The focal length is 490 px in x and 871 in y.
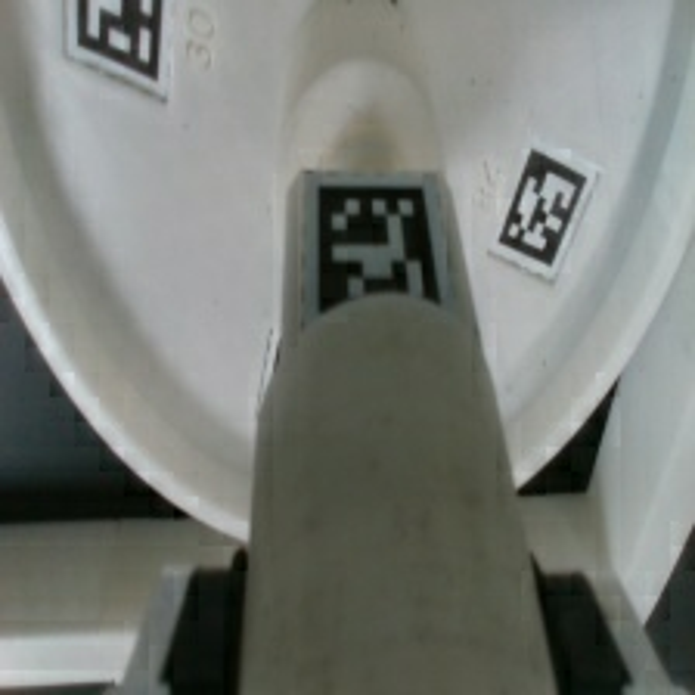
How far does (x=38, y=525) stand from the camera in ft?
0.675

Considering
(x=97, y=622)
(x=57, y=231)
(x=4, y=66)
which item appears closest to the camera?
(x=4, y=66)

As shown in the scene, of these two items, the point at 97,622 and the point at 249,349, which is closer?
the point at 249,349

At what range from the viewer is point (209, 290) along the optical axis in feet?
0.526

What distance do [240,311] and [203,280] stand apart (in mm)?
13

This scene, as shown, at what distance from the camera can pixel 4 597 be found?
0.640ft

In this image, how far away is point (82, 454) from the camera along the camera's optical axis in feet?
0.637

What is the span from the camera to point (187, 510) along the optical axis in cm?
18.8

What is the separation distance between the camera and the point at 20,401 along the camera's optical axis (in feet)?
0.597

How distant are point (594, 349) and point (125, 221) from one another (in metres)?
0.159

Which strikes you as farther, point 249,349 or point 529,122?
point 249,349

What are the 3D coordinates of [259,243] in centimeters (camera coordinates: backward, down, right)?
(-15.5, -1.7, -2.9)

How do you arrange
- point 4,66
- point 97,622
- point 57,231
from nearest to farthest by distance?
point 4,66 < point 57,231 < point 97,622

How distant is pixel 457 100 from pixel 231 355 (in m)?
0.089

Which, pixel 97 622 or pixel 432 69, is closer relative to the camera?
pixel 432 69

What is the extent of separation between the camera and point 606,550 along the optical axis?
0.672 ft

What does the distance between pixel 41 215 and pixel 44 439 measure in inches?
2.60

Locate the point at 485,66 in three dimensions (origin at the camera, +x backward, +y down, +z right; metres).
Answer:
(-0.137, -0.043, 0.037)

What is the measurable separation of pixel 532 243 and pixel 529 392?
0.040 metres

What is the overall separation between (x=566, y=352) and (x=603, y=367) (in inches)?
0.49

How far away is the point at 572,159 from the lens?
0.490 ft

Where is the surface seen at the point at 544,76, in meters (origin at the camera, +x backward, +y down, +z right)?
(-0.139, -0.042, 0.054)

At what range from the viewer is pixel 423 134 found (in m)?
0.142
